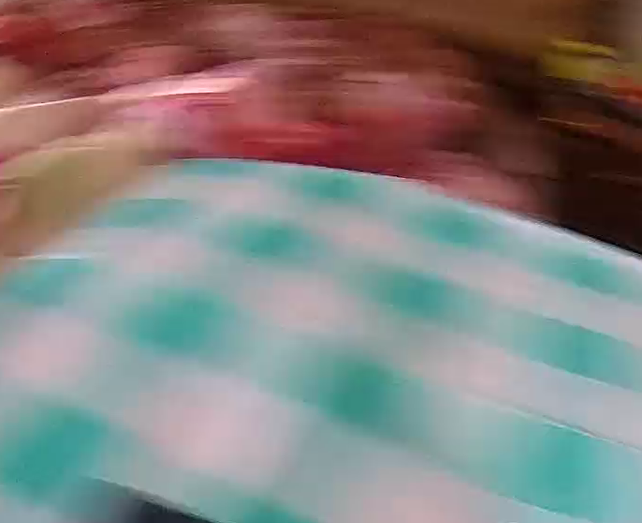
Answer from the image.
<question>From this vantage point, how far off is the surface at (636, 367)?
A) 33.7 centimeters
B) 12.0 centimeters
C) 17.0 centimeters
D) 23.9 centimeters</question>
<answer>A) 33.7 centimeters</answer>
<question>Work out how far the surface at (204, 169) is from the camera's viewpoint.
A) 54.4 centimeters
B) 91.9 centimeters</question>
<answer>A) 54.4 centimeters</answer>
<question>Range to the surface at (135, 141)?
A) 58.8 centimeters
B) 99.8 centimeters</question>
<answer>A) 58.8 centimeters</answer>
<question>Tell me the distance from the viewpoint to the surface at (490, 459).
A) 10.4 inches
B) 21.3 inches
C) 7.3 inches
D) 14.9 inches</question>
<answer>A) 10.4 inches</answer>
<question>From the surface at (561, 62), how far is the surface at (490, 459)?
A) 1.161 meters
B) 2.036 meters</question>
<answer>A) 1.161 meters</answer>
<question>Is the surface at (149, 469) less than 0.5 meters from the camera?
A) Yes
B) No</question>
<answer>A) Yes</answer>
